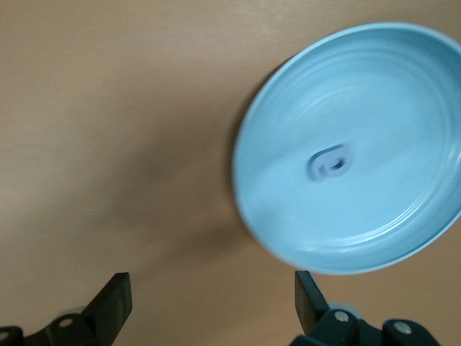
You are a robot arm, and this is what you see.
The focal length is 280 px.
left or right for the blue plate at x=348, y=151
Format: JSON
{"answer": "right"}
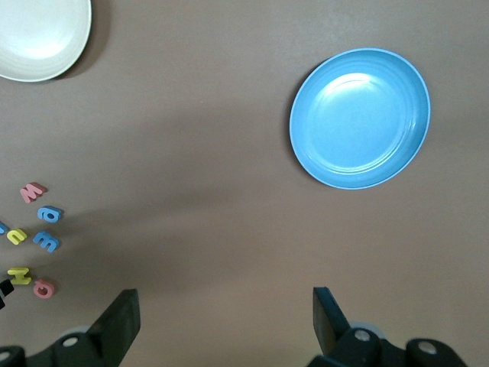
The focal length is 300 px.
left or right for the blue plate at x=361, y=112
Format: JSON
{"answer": "right"}
